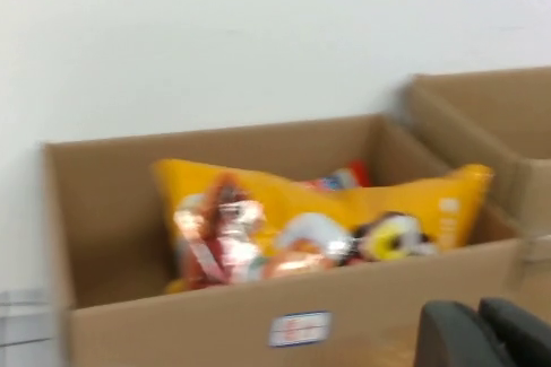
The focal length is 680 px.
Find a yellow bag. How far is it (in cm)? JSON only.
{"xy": [244, 225], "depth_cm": 44.5}
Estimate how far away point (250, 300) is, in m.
0.410
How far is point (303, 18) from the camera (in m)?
0.579
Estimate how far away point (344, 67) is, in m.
0.613
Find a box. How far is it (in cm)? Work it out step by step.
Position in the image: (177, 366)
Endpoints: (58, 301), (513, 260)
Apparent span = √((513 − 58)² + (301 − 260)²) = 457 px
Physical span ≈ 30.2 cm
Depth = focal length × physical span ÷ apparent span = 680 × 30.2 ÷ 457 = 44.9 cm
